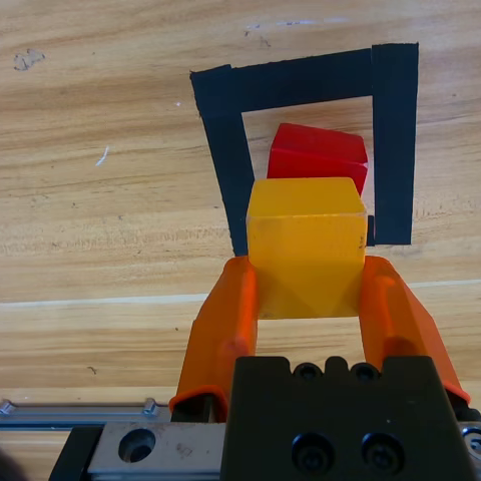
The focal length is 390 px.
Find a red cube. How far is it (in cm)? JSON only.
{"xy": [319, 158], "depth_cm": 15.6}
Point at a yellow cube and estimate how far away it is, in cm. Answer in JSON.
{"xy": [306, 247], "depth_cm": 12.8}
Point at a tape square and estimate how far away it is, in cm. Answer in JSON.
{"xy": [394, 141], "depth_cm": 19.0}
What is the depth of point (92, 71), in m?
0.18
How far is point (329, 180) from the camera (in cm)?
14.5
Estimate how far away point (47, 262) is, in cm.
25.1
